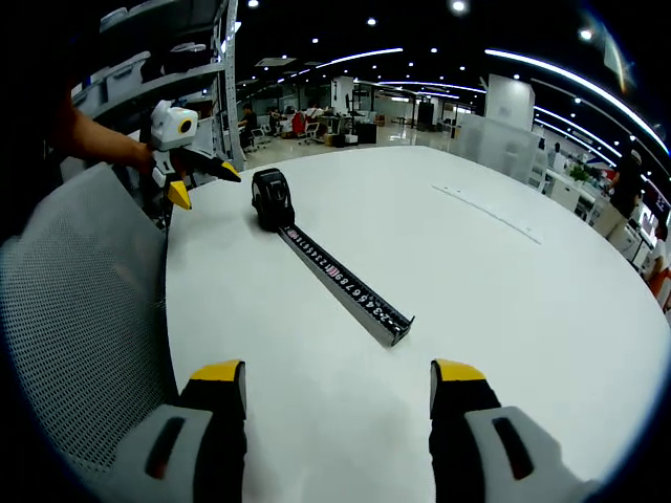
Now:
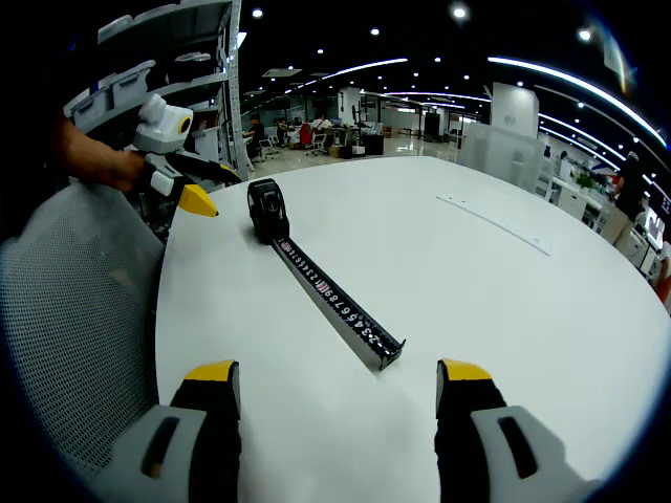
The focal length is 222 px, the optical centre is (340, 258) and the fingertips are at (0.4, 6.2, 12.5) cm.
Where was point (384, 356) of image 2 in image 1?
[396, 332]
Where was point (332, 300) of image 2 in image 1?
[343, 283]
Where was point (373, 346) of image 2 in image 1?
[385, 323]
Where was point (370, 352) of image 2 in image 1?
[382, 329]
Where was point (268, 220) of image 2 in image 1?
[274, 208]
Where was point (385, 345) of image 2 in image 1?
[395, 322]
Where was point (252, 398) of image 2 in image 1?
[257, 388]
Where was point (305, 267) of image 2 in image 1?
[314, 253]
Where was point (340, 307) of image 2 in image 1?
[351, 289]
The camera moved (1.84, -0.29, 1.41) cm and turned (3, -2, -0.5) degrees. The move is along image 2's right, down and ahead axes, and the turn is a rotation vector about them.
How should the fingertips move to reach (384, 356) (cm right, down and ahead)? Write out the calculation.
Match in image 1: (396, 332)
Lens distortion: small
With the camera's turn undone = (396, 332) rotated by (-3, 2, 0.5) degrees = (405, 346)
Parallax in x = 405 − 384 = 21 px
Pixels from centre = 405 − 340 = 65 px
Depth = (focal length × move right − pixels from centre × move ahead) ÷ parallax = (222 × 1.84 − 65 × 1.41) ÷ 21 = (408.48 − 91.65) ÷ 21 = 316.83 ÷ 21 = 15.1 cm
Right of the camera ≈ 3.3 cm
Down from the camera ≈ 7.2 cm
Offset = (right, down, depth) − fingertips = (3.3, 7.2, 15.1) − (0.4, 6.2, 12.5) = (2.9, 1.0, 2.6) cm
Between the fingers? no
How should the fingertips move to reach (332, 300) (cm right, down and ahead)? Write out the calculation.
Match in image 1: (343, 283)
Lens distortion: small
With the camera's turn undone = (343, 283) rotated by (-3, 2, 0.5) degrees = (351, 295)
Parallax in x = 351 − 332 = 19 px
Pixels from centre = 351 − 340 = 11 px
Depth = (focal length × move right − pixels from centre × move ahead) ÷ parallax = (222 × 1.84 − 11 × 1.41) ÷ 19 = (408.48 − 15.51) ÷ 19 = 392.97 ÷ 19 = 20.7 cm
Right of the camera = (x − centre x) × depth ÷ focal length = (332 − 340) × 20.7 ÷ 222 = -0.7 cm
Down from the camera = (y − centre y) × depth ÷ focal length = (300 − 258) × 20.7 ÷ 222 = 3.9 cm
Offset = (right, down, depth) − fingertips = (-0.7, 3.9, 20.7) − (0.4, 6.2, 12.5) = (-1.1, -2.3, 8.2) cm
Between the fingers? no
